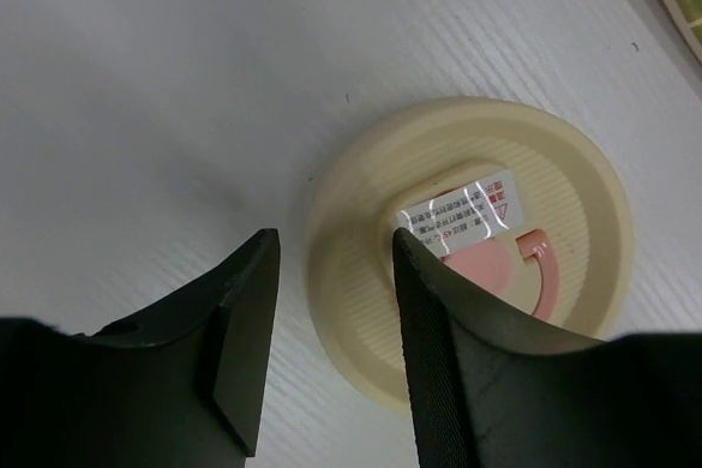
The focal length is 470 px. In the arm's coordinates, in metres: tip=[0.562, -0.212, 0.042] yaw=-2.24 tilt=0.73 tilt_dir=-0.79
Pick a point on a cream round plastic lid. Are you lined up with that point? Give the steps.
Cream round plastic lid: at (505, 191)
Spot straight below the gripper: (331, 239)
Offset right in the image ≈ 0.056 m
Offset up in the image ≈ 0.014 m
Image right, in the arm's axes = (cos(yaw), sin(yaw)) = (cos(-2.24), sin(-2.24)) = (-0.620, -0.784)
Image up, in the arm's axes = (-sin(yaw), cos(yaw)) = (0.784, -0.620)
Move = offset right × image right + offset up × image up = 0.056 × (-0.620, -0.784) + 0.014 × (0.784, -0.620) = (-0.024, -0.053) m
New position = tip + move = (0.562, -0.212) + (-0.024, -0.053) = (0.538, -0.265) m
Length of the move = √((-0.024)² + (-0.053)²) = 0.058 m
Lined up (within 0.02 m)? 0.058 ≥ 0.02, so no
